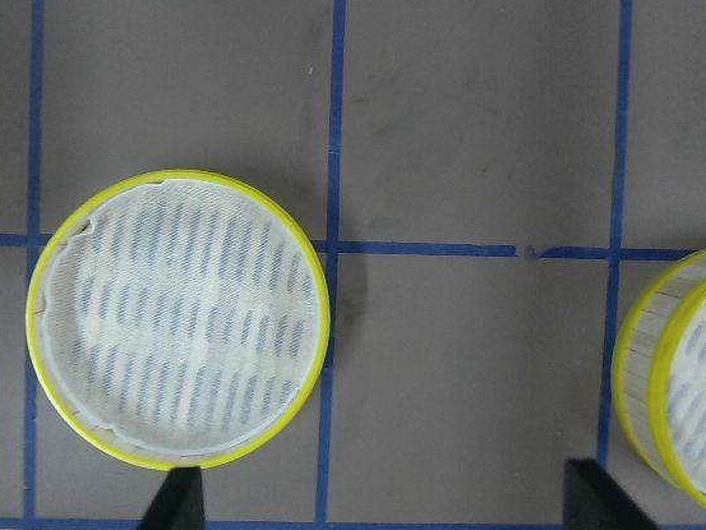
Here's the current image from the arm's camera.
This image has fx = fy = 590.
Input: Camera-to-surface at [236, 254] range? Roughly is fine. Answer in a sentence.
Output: The surface at [236, 254] sits about 46 centimeters away.
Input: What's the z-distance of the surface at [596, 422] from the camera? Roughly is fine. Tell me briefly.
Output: Looks like 52 centimeters.
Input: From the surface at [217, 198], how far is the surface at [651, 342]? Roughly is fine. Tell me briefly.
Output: Looks like 36 centimeters.
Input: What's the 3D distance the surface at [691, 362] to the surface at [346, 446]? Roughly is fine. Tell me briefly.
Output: ~29 centimeters
